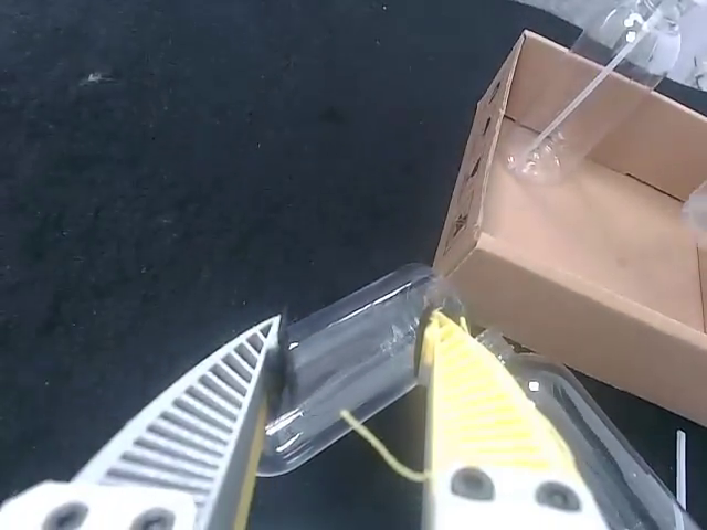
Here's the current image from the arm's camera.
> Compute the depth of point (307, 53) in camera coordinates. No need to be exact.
Around 29 centimeters
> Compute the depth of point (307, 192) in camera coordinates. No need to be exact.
Around 24 centimeters
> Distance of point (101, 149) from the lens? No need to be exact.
Around 22 centimeters
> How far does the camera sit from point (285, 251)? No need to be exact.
Around 22 centimeters
